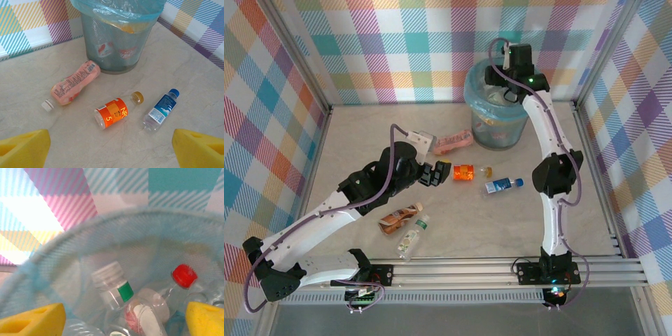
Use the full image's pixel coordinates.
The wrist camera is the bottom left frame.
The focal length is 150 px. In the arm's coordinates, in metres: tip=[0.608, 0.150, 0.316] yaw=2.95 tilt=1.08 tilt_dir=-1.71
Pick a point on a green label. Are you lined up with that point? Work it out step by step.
Green label: at (125, 291)
Where the gripper would land if lowered vertically: (133, 334)
Error right in the picture ~ -0.007 m
Error up in the picture ~ 0.046 m
Picture right, in the arm's axes = (cos(yaw), sin(yaw)) = (cos(2.95), sin(2.95)) = (-0.982, 0.190)
Picture up, in the arm's axes = (-sin(yaw), cos(yaw)) = (-0.190, -0.982)
Move = error right * picture right + error up * picture up = -0.007 * (-0.982, 0.190) + 0.046 * (-0.190, -0.982) = (-0.002, -0.047) m
New position = tip + move = (0.608, 0.150) + (-0.002, -0.047) = (0.606, 0.103) m
Distance to move = sqrt((-0.002)**2 + (-0.047)**2) = 0.047 m
Lined up (within 0.02 m)? 0.047 >= 0.02, so no
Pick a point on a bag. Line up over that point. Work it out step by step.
Bag: at (156, 244)
Where the gripper would land if lowered vertically: (133, 334)
Error right in the picture ~ 0.033 m
Error up in the picture ~ 0.090 m
Picture right, in the arm's axes = (cos(yaw), sin(yaw)) = (cos(2.95), sin(2.95)) = (-0.982, 0.190)
Picture up, in the arm's axes = (-sin(yaw), cos(yaw)) = (-0.190, -0.982)
Move = error right * picture right + error up * picture up = 0.033 * (-0.982, 0.190) + 0.090 * (-0.190, -0.982) = (-0.050, -0.082) m
New position = tip + move = (0.608, 0.150) + (-0.050, -0.082) = (0.558, 0.068) m
Distance to move = sqrt((-0.050)**2 + (-0.082)**2) = 0.096 m
Lined up before moving (within 0.02 m)? 0.096 >= 0.02, so no
